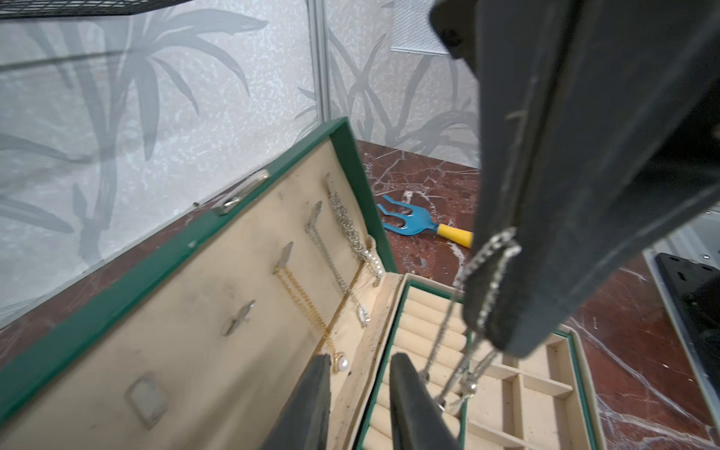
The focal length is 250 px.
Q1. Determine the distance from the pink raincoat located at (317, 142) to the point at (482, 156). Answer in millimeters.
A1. I don't see the pink raincoat anywhere in the frame.

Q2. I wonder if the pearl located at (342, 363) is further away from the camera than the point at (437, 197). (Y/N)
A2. N.

